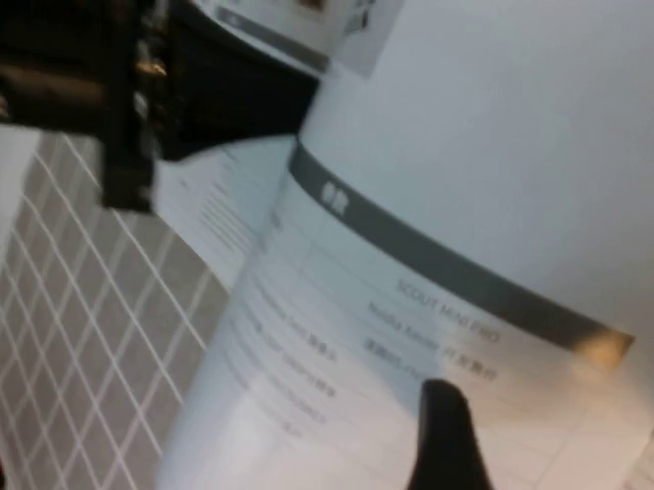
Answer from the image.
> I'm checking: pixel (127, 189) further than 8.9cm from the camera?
Yep
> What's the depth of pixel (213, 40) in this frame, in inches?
The depth is 9.8in.
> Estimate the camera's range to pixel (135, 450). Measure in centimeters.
Roughly 41.7cm from the viewpoint.
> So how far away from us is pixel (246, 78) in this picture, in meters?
Depth: 0.257m.
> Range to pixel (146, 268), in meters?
The depth is 0.432m.
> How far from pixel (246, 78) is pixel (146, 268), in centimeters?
It's about 21.4cm.
